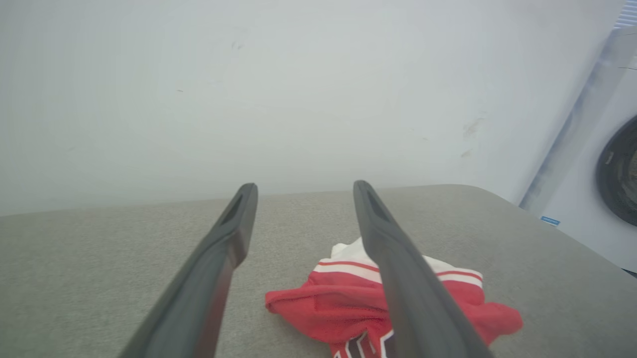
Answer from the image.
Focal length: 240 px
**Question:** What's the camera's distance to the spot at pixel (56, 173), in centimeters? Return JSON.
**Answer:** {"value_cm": 46}

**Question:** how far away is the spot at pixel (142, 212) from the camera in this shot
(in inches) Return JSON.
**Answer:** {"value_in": 15}

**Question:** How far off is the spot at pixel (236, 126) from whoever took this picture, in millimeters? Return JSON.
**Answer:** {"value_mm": 536}

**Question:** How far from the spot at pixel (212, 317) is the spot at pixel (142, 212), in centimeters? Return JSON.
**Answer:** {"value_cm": 40}

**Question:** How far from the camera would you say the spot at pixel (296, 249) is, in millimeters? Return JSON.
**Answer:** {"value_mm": 324}

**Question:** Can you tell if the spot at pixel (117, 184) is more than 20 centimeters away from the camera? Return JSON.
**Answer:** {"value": true}

